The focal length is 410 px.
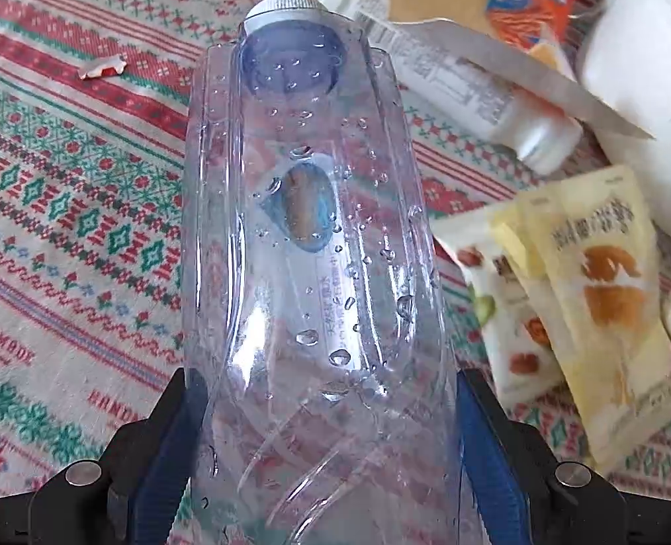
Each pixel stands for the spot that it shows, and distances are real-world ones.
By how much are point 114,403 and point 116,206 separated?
8.9 cm

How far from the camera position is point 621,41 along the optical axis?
0.248 metres

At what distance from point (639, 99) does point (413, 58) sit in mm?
146

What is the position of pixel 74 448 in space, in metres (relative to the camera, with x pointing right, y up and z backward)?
(-0.105, -0.073, -0.163)

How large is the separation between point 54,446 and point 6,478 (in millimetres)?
29

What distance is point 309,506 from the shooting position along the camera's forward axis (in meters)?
0.089

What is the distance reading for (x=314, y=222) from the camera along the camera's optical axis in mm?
108

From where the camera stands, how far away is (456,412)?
0.103 meters

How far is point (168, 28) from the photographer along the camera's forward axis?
0.246 m

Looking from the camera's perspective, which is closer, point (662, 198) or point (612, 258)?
point (612, 258)

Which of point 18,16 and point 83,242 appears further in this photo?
point 18,16

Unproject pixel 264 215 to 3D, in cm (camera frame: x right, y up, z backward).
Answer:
(-1.7, 1.3, -10.9)

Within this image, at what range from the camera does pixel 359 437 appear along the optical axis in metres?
0.095

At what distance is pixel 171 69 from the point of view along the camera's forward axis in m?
0.235

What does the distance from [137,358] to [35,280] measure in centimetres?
6.1

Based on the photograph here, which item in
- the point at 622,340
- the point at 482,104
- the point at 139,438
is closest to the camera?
the point at 139,438

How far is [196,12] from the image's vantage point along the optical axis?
0.255m

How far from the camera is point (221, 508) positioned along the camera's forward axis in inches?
3.59

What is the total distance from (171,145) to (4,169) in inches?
3.56

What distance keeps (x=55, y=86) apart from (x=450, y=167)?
0.738 ft

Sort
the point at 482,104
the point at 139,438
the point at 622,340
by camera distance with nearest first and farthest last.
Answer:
the point at 139,438
the point at 622,340
the point at 482,104

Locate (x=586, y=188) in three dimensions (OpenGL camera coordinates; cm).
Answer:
(13.4, 4.3, -22.5)

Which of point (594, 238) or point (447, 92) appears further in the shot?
point (447, 92)
